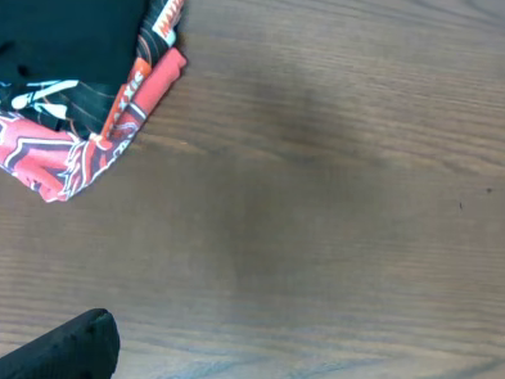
Along the approach direction, how far must the gripper still advance to reach the black garment seen at (19,16), in cm?
26.5 cm.

How do I reposition the tool tip sideways and up or down so it's aimed at the black garment seen at (19,16), in cm?
Left by 22.4 cm and up by 4.8 cm.

